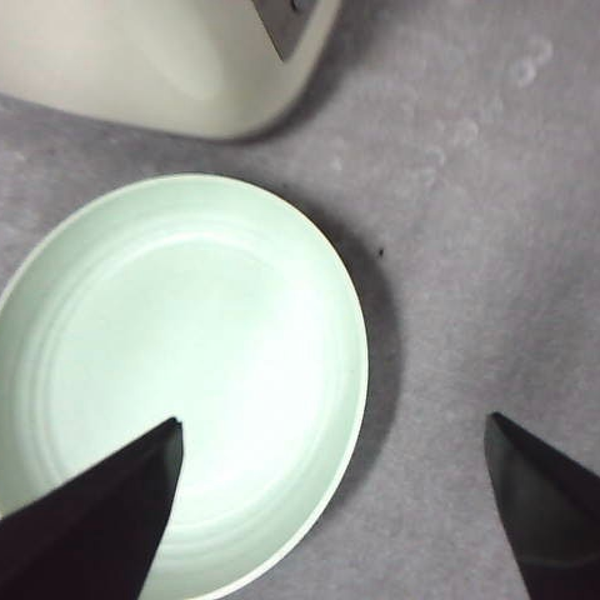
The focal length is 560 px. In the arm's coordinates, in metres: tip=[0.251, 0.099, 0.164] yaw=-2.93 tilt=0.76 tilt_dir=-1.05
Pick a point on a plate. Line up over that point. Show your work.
Plate: pixel (189, 299)
Where the gripper would land: (421, 469)
Error right in the picture ≈ -0.117 m
Error up in the picture ≈ 0.085 m
Picture right, in the arm's axes = (cos(yaw), sin(yaw)) = (cos(-2.93), sin(-2.93)) = (-0.978, -0.210)
Picture up, in the arm's axes = (-sin(yaw), cos(yaw)) = (0.210, -0.978)
Move = error right · picture right + error up · picture up = -0.117 · (-0.978, -0.210) + 0.085 · (0.210, -0.978) = (0.132, -0.059) m
Goal = tip + move = (0.251, 0.099) + (0.132, -0.059) = (0.383, 0.040) m
Distance to move = √(0.132² + (-0.059)²) = 0.145 m
Lined up already (within 0.02 m)? 0.145 ≥ 0.02, so no
